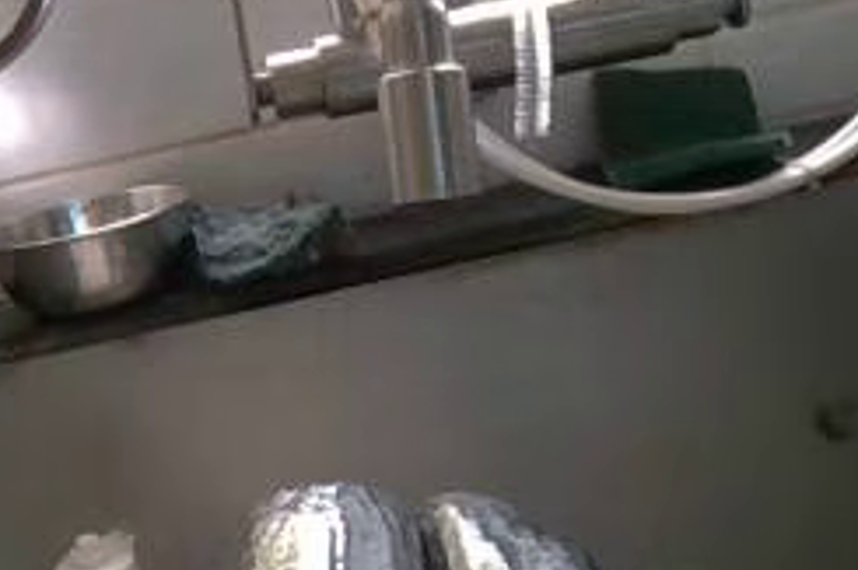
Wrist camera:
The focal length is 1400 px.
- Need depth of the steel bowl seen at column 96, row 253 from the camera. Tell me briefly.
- It's about 52.3cm away.
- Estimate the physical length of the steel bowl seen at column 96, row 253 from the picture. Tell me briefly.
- Maybe 7.4cm.
